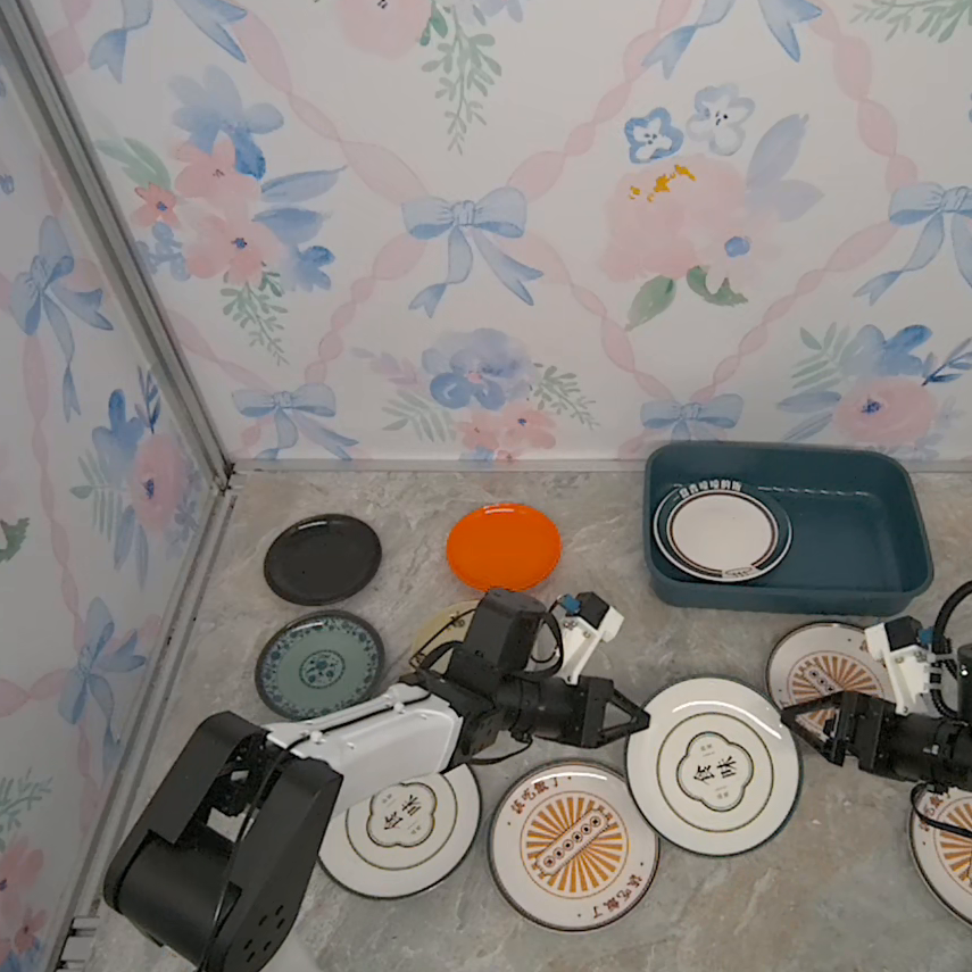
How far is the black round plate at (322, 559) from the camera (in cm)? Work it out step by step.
True span ~ 12.4 cm
Edges: (322, 514), (322, 604)
Span in the image = 604 - 514 = 90 px
Focal length ~ 850 px
Distance = focal length * true span / span in the image = 850 * 12.4 / 90 = 117.1 cm
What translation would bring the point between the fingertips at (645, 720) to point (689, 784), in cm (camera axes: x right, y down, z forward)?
4.3, 6.2, -1.6
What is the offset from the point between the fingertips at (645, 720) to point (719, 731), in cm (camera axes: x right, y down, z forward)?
7.7, 1.3, 0.9
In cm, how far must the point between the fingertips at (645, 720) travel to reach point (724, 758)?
8.9
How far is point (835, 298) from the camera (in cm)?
106.1
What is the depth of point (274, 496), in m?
1.20
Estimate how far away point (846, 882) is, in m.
0.87
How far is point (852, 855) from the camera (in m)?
0.88
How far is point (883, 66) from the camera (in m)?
0.86
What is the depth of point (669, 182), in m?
0.95
